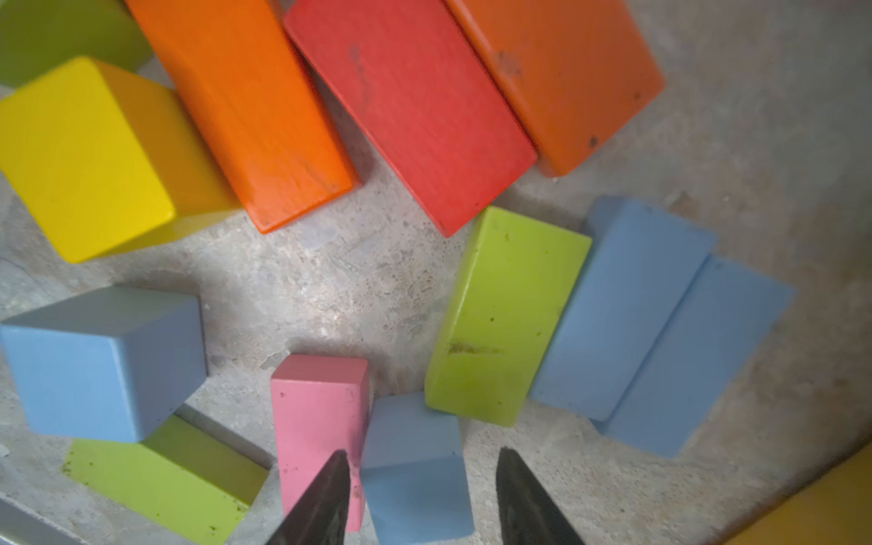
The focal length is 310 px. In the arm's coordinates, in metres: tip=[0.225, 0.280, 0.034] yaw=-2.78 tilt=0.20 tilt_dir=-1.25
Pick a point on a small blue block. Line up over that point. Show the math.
Small blue block: pixel (415, 490)
Spot straight below the gripper: (426, 460)
Gap right in the image ≈ -0.003 m
Gap up in the image ≈ -0.002 m
Image right, in the arm's axes = (cos(yaw), sin(yaw)) = (cos(-2.78), sin(-2.78)) = (-0.935, -0.354)
Image up, in the arm's axes = (-sin(yaw), cos(yaw)) = (0.354, -0.935)
Move = gap right × image right + gap up × image up = -0.003 × (-0.935, -0.354) + (-0.002) × (0.354, -0.935) = (0.002, 0.003) m
Target = tip + move = (0.225, 0.280) + (0.002, 0.003) = (0.227, 0.283) m
Length of the move = √(0.002² + 0.003²) = 0.004 m
Lined up before moving (within 0.02 m)? 0.004 < 0.02, so yes
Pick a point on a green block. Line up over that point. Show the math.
Green block: pixel (505, 311)
Spot straight below the gripper: (426, 460)
Gap right in the image ≈ 0.023 m
Gap up in the image ≈ 0.044 m
Image right, in the arm's axes = (cos(yaw), sin(yaw)) = (cos(-2.78), sin(-2.78)) = (-0.935, -0.354)
Image up, in the arm's axes = (-sin(yaw), cos(yaw)) = (0.354, -0.935)
Move = gap right × image right + gap up × image up = 0.023 × (-0.935, -0.354) + 0.044 × (0.354, -0.935) = (-0.006, -0.049) m
Target = tip + move = (0.225, 0.280) + (-0.006, -0.049) = (0.219, 0.231) m
Length of the move = √((-0.006)² + (-0.049)²) = 0.049 m
Lined up before moving (within 0.02 m)? 0.049 ≥ 0.02, so no
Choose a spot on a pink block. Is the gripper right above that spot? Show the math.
Pink block: pixel (315, 415)
Spot straight below the gripper: (426, 460)
Gap right in the image ≈ -0.035 m
Gap up in the image ≈ 0.011 m
Image right, in the arm's axes = (cos(yaw), sin(yaw)) = (cos(-2.78), sin(-2.78)) = (-0.935, -0.354)
Image up, in the arm's axes = (-sin(yaw), cos(yaw)) = (0.354, -0.935)
Move = gap right × image right + gap up × image up = -0.035 × (-0.935, -0.354) + 0.011 × (0.354, -0.935) = (0.037, 0.002) m
Target = tip + move = (0.225, 0.280) + (0.037, 0.002) = (0.262, 0.282) m
Length of the move = √(0.037² + 0.002²) = 0.037 m
Lined up (within 0.02 m)? 0.037 ≥ 0.02, so no
